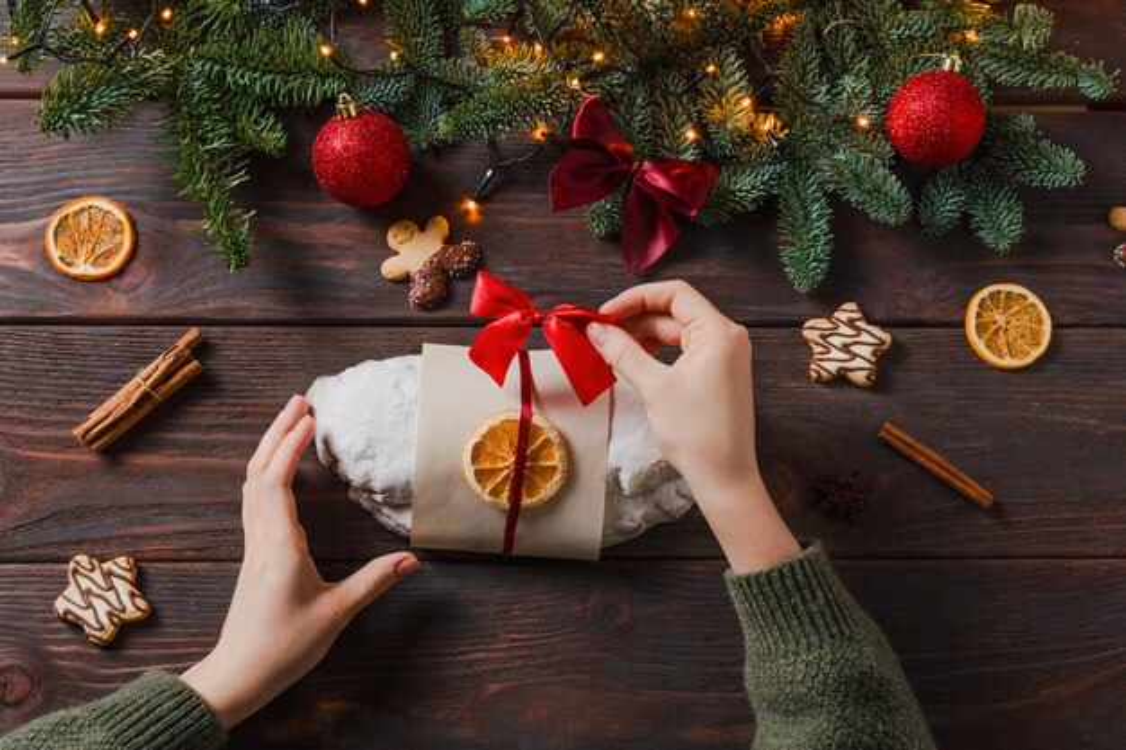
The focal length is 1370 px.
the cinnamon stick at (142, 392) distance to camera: 30.0 inches
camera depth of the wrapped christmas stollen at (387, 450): 29.3 inches
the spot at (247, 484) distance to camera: 29.5 inches
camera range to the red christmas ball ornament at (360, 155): 29.2 inches
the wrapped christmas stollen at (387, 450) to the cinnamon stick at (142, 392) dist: 5.6 inches
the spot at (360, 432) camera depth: 29.2 inches
